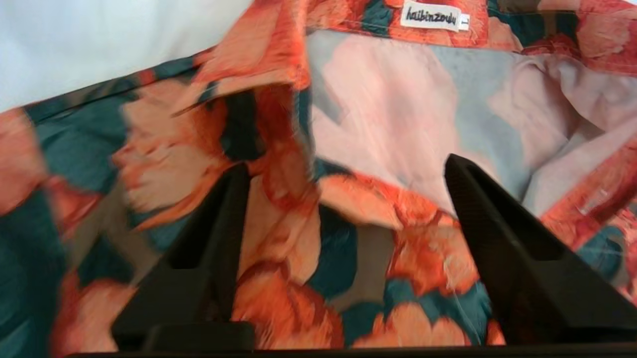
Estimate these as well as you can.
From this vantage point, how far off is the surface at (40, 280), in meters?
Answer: 0.134 m or so.
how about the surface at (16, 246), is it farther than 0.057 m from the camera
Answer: Yes.
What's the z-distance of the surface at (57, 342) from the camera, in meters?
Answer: 0.133 m or so.
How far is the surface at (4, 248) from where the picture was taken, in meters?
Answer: The surface at (4, 248) sits about 0.131 m away.
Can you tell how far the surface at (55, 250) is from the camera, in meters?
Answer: Close to 0.136 m.
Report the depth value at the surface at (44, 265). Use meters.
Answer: It's roughly 0.134 m from the lens.
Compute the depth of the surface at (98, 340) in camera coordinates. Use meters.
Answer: Somewhere near 0.138 m.
